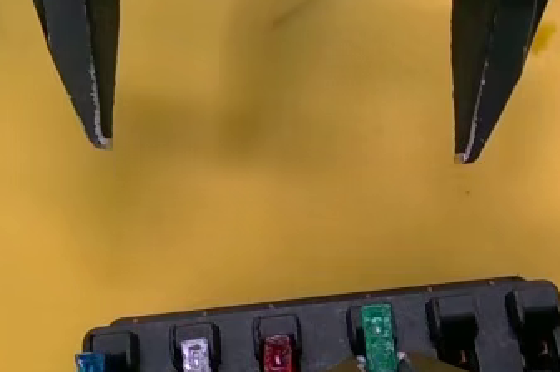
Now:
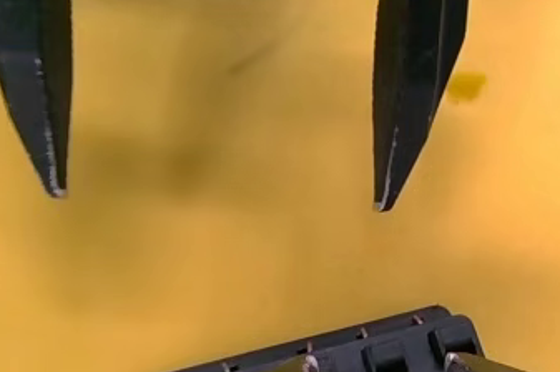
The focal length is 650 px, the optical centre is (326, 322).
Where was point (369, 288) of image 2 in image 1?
[434, 251]
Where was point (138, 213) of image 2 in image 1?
[179, 174]
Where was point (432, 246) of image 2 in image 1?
[503, 206]
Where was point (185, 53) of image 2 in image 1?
[227, 7]
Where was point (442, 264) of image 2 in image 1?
[515, 225]
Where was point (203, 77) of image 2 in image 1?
[247, 31]
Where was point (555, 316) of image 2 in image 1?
out of view
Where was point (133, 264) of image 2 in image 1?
[175, 228]
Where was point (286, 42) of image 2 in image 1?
out of view
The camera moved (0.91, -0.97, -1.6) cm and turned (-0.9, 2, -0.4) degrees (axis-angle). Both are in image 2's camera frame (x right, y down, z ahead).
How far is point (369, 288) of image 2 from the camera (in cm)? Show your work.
Match in image 1: (434, 251)
Lens distortion: small
With the camera's turn undone = (434, 251) rotated by (0.9, -2, 0.4) degrees = (412, 242)
Parallax in y = 242 - 288 = -46 px
Pixels from centre = 242 - 322 = -80 px
Depth = (focal length * move down - pixels from centre * move ahead) / parallax = (650 * (-0.97) - (-80) * (-1.6)) / (-46) = (-630.5 - 128) / (-46) = -758.5 / (-46) = 16.5 cm
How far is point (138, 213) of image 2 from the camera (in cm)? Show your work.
Match in image 1: (179, 174)
Lens distortion: small
With the camera's turn undone = (179, 174) rotated by (0.9, -2, 0.4) degrees = (155, 161)
Parallax in y = 161 - 213 = -52 px
Pixels from centre = 161 - 322 = -161 px
Depth = (focal length * move down - pixels from centre * move ahead) / parallax = (650 * (-0.97) - (-161) * (-1.6)) / (-52) = (-630.5 - 257.6) / (-52) = -888.1 / (-52) = 17.1 cm
